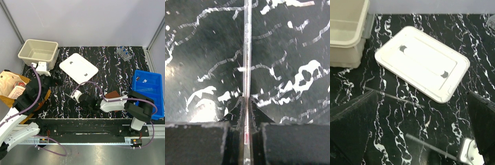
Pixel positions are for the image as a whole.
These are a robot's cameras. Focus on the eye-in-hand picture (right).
- What's the approach-axis offset to the white lid at column 422, row 63 from the fingertips?
- Around 308 mm
